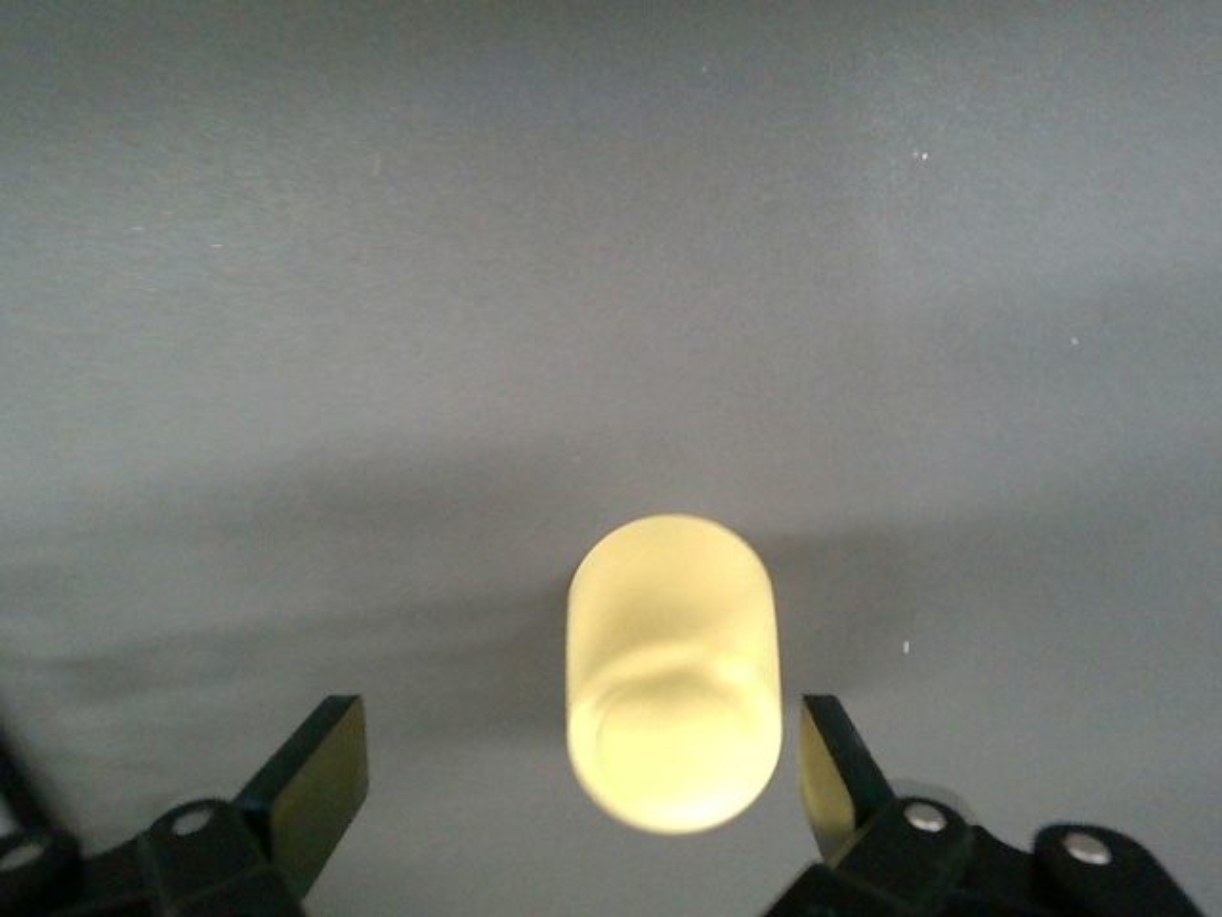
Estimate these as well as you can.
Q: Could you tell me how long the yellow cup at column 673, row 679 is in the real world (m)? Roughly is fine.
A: 0.10 metres
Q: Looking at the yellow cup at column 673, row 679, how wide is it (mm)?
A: 59 millimetres
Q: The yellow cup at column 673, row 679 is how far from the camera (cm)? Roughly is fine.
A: 19 centimetres
